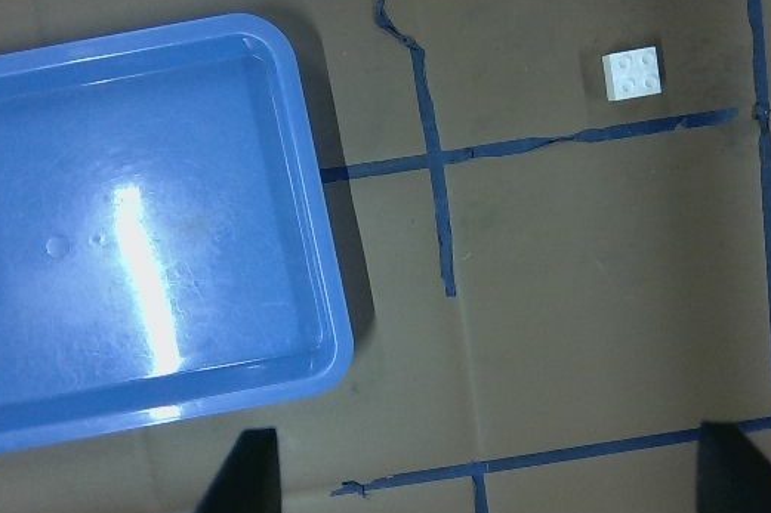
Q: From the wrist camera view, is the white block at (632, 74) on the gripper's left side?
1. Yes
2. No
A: 2
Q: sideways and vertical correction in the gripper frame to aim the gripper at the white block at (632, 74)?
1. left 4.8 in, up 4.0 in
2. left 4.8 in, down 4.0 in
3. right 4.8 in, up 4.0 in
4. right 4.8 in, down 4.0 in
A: 3
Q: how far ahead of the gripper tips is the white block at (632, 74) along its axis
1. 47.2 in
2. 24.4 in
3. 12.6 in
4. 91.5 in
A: 3
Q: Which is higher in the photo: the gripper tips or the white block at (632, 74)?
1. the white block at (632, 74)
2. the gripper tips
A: 1
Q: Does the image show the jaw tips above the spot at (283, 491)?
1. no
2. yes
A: 2
